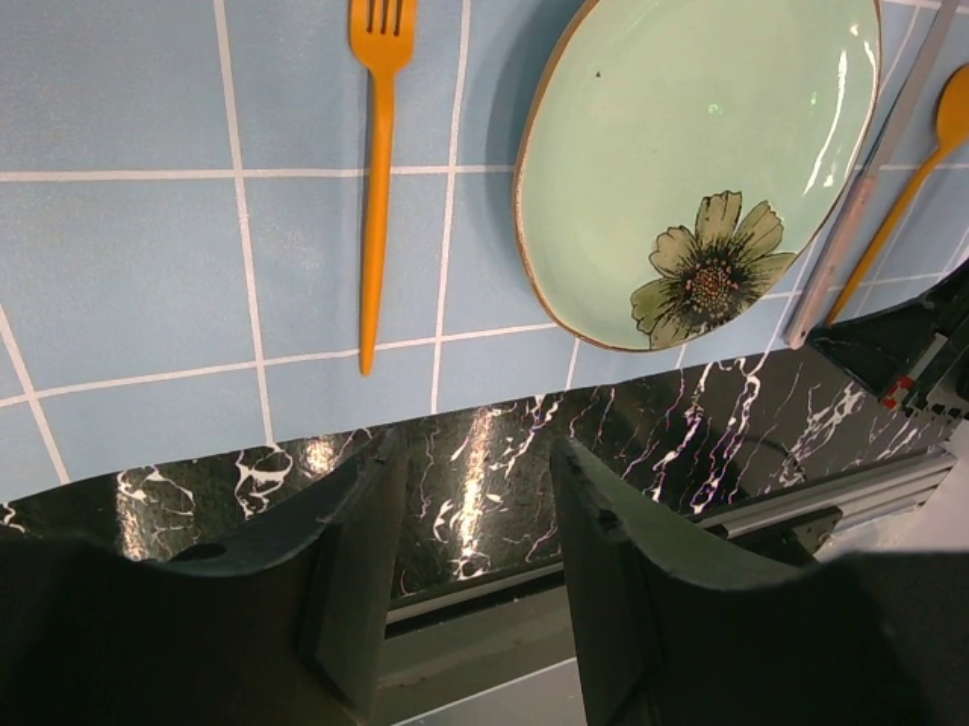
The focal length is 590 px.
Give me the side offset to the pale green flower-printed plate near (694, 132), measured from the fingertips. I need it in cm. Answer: 9.7 right
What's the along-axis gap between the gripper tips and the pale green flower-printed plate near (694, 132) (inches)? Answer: 7.0
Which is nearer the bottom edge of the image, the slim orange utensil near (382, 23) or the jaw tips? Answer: The jaw tips.
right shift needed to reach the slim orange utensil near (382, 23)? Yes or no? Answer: No.
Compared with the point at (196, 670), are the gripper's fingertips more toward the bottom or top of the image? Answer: Top.
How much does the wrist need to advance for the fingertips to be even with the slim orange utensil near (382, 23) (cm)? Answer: 13.7
